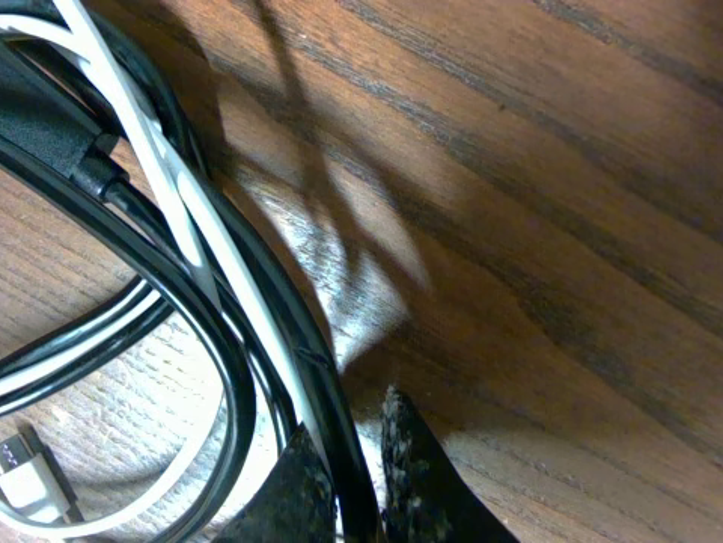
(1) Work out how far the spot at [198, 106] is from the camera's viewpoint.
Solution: around 9 cm
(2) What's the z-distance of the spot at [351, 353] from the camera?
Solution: around 10 cm
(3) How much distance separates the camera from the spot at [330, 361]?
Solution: around 9 cm
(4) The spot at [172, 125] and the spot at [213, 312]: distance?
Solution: around 4 cm
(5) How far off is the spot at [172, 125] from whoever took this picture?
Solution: around 9 cm
